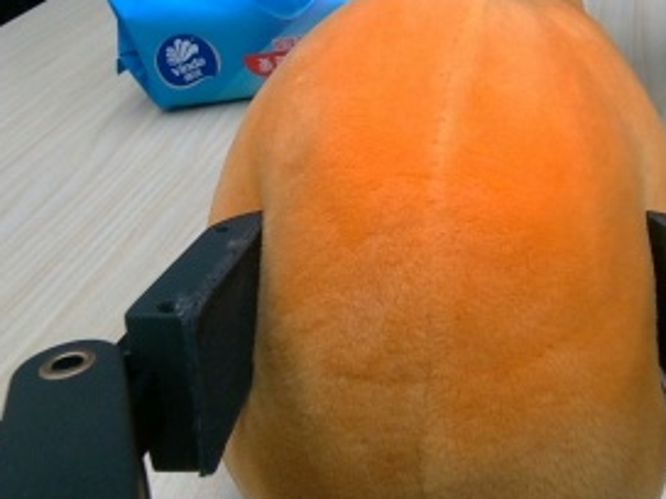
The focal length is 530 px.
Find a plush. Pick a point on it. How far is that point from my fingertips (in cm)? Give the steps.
Where the fingertips would meet: pixel (454, 245), depth ~ 11.4 cm
Plush: pixel (454, 160), depth ~ 7.3 cm
Forward = object depth - fingertip depth = 7.3 - 11.4 = -4.1 cm
Right of the fingertips ~ -0.3 cm
Down from the fingertips ~ -1.4 cm
Distance = sqrt(forward**2 + right**2 + down**2) = sqrt((-4.1)**2 + (-0.3)**2 + (-1.4)**2) = 4.3 cm
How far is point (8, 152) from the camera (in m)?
0.31
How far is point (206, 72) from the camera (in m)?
0.29
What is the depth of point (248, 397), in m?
0.08
